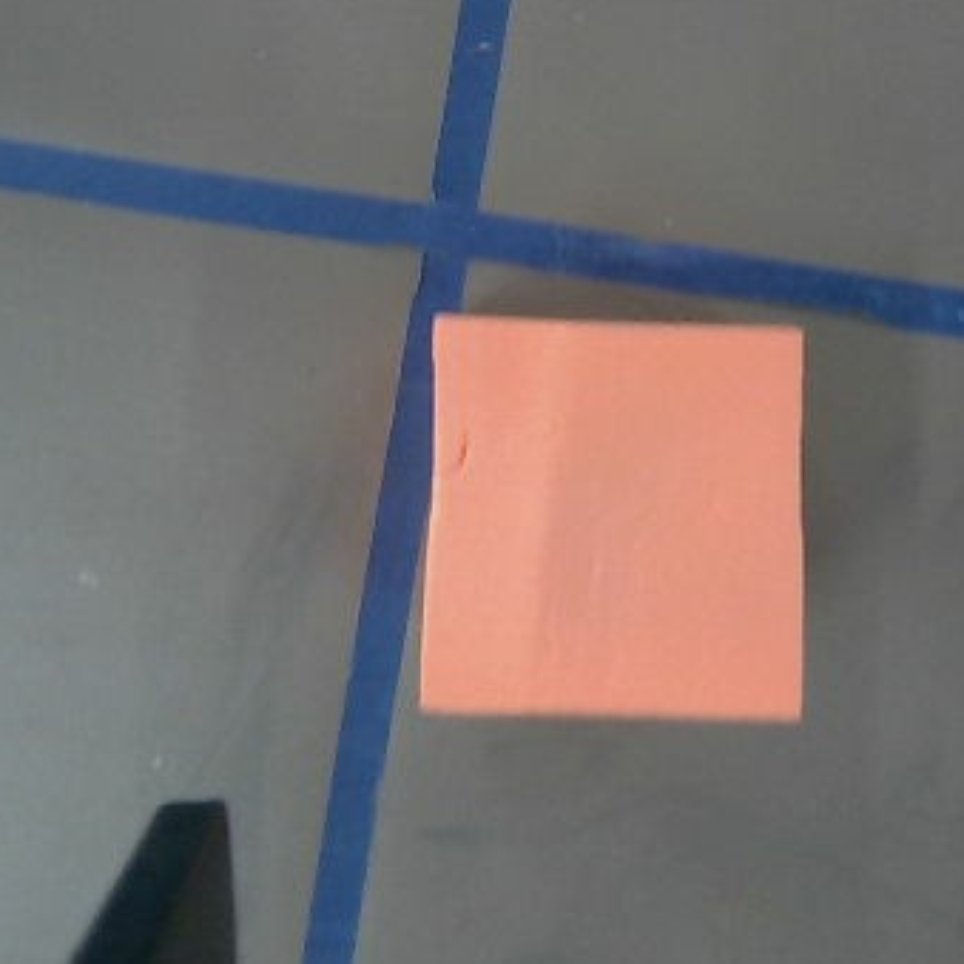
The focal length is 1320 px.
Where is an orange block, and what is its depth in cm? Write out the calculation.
Position in the image: (618, 530)
Endpoints: (610, 713), (620, 324)
Apparent span = √((620 - 610)² + (713 - 324)²) = 389 px
True span ≈ 6.1 cm
Depth = focal length × true span / apparent span = 1320 × 6.1 / 389 = 20.7 cm
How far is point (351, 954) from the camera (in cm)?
26.0
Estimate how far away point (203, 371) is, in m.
0.26
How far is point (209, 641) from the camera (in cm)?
26.0
